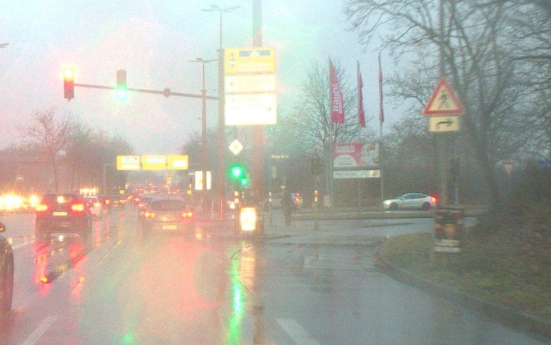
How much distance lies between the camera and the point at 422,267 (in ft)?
66.2

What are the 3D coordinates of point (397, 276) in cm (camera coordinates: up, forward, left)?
(-202, 1987, -245)

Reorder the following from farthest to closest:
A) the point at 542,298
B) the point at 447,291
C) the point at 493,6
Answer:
the point at 493,6
the point at 447,291
the point at 542,298

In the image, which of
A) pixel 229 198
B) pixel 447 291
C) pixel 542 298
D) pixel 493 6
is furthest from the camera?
pixel 229 198

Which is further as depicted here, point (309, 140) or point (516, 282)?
point (309, 140)

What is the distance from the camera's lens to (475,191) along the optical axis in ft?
65.8

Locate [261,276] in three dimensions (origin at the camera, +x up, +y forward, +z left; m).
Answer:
(-3.72, 36.18, 0.55)

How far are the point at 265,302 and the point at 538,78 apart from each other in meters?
20.2

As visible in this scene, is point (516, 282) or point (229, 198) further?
point (229, 198)

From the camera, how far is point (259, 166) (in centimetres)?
3824

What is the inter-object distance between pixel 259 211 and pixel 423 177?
16.6 meters

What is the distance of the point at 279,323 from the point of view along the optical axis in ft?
125

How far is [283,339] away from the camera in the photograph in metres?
37.9

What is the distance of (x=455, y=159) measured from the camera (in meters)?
20.1

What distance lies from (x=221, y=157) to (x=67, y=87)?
272 inches

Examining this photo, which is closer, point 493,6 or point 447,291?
point 447,291

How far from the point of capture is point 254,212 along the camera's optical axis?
119 ft

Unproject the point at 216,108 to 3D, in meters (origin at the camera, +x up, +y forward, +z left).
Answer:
(2.40, 38.14, 2.33)

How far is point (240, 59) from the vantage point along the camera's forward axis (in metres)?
38.2

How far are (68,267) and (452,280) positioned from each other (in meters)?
19.0

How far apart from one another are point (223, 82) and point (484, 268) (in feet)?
66.2

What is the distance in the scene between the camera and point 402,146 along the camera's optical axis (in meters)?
20.2

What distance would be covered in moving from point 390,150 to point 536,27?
3.95 m
